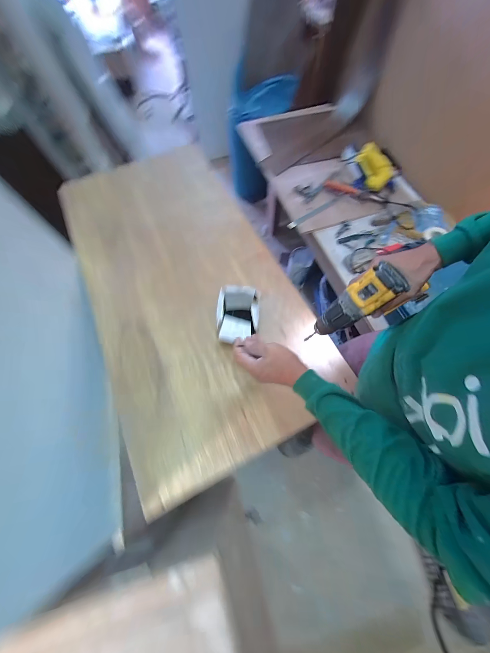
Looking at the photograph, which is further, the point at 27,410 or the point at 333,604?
the point at 333,604

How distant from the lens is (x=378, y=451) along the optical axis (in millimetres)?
296

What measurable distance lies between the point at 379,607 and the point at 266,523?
1.843 ft

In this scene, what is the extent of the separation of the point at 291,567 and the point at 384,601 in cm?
40.6

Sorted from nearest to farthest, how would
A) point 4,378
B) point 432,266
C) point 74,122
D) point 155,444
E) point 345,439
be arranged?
1. point 345,439
2. point 432,266
3. point 155,444
4. point 4,378
5. point 74,122

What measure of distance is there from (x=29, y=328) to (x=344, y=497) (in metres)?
1.553

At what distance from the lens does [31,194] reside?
977 millimetres

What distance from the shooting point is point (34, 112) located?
3.224ft

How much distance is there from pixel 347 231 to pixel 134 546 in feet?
4.535

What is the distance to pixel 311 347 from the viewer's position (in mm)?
642

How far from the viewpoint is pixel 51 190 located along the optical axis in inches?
39.92

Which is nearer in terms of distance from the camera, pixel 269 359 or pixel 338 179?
pixel 269 359

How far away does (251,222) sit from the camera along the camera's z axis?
1.691 meters

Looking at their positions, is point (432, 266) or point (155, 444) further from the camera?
point (155, 444)

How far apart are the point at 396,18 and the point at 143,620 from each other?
2483 millimetres

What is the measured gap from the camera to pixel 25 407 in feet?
2.540

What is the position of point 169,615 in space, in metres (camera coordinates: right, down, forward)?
(-0.145, 0.558, 0.430)

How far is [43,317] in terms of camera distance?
2.645 ft

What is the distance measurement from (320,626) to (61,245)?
1.834 m

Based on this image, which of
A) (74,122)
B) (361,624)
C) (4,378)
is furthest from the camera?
(74,122)

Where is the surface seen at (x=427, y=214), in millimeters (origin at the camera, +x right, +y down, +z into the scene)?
(847, -521, 1031)

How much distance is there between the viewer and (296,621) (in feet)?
3.149

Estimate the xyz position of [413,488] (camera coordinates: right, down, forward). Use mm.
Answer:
(196, 189, 259)
